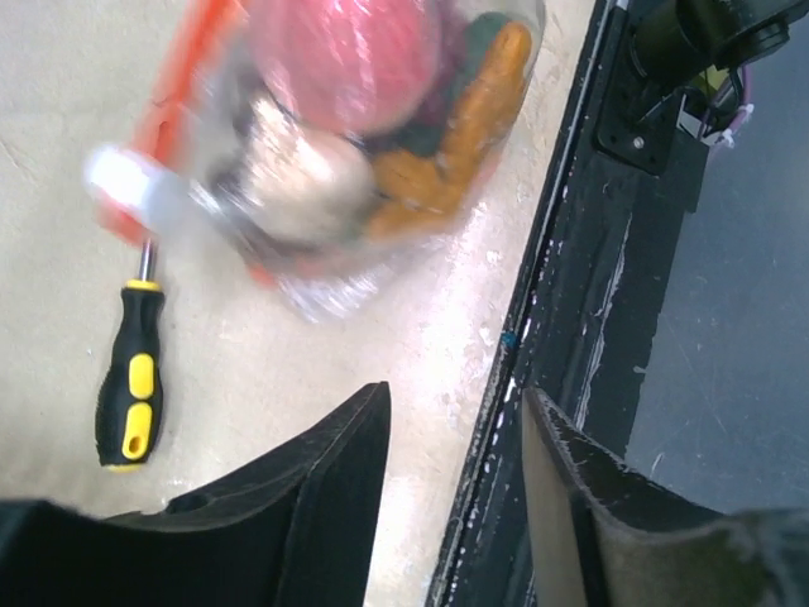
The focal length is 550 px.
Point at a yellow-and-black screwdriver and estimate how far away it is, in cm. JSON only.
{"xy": [130, 392], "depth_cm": 28.7}
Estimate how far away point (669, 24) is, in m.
0.403
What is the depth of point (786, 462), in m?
0.493
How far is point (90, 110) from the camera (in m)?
0.312
